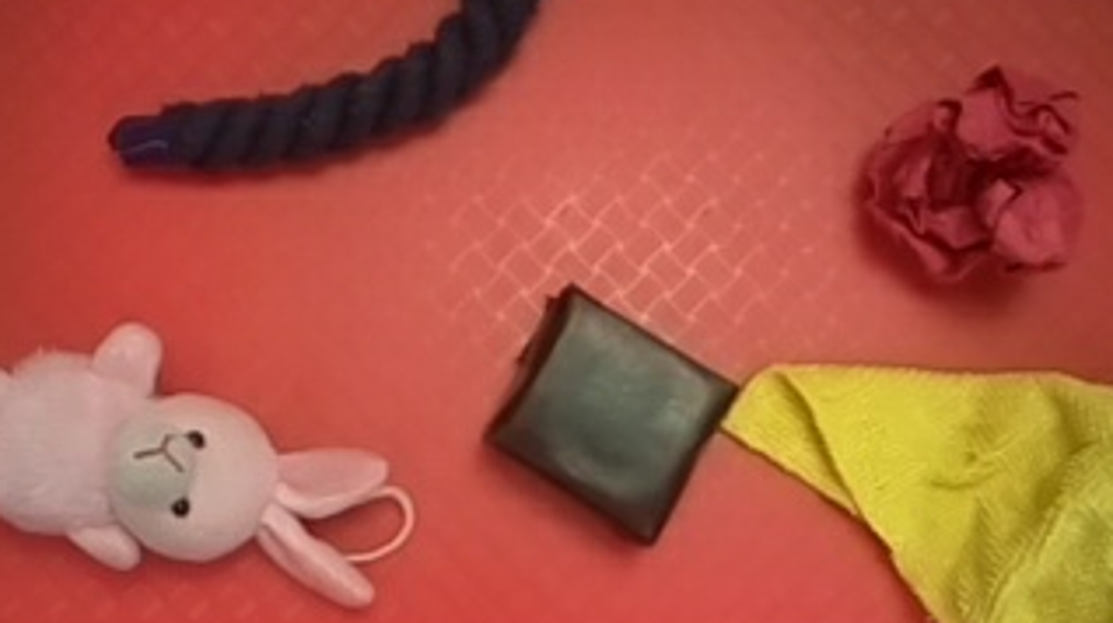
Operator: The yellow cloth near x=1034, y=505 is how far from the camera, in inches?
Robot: ~10 inches
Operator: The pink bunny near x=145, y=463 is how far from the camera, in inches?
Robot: ~9 inches
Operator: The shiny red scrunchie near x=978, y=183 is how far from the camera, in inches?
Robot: ~10 inches
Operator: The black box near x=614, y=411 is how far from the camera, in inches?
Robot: ~9 inches
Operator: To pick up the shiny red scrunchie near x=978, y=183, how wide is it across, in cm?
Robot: ~4 centimetres
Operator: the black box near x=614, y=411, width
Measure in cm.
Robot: ~4 centimetres
